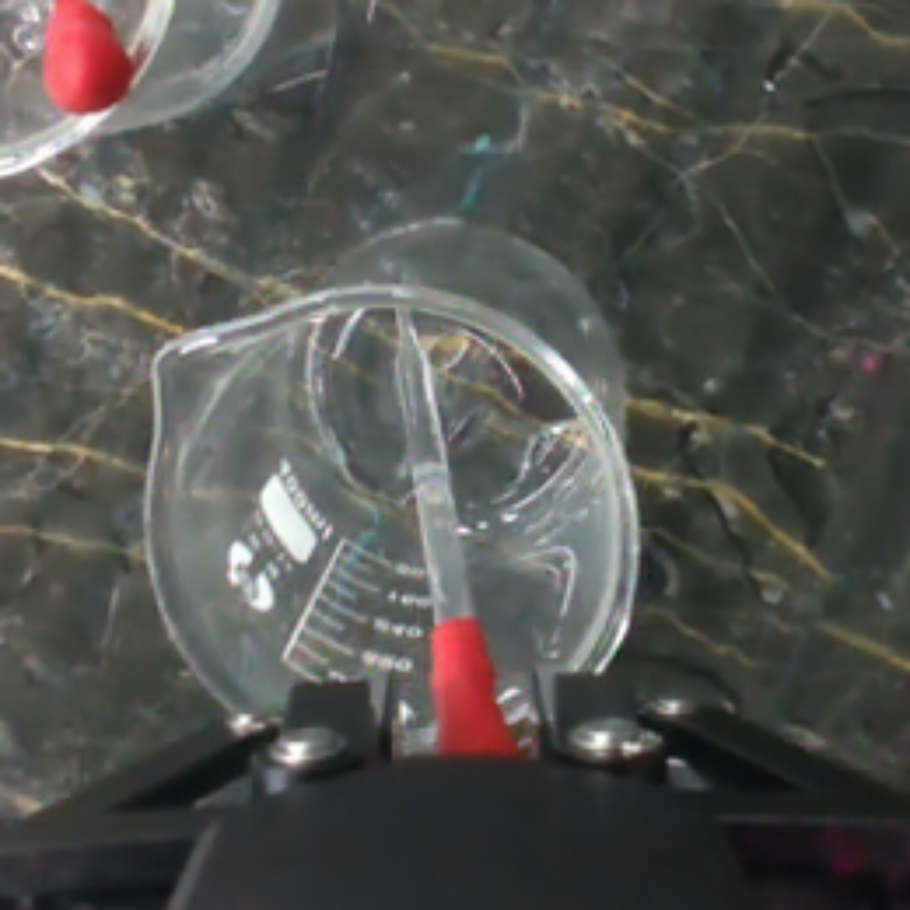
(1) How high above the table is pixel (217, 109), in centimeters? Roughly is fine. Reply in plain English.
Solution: Measured up from the table, pixel (217, 109) is at 0 centimetres.
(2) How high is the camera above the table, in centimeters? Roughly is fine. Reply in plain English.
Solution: The camera is 36 centimetres above the table.
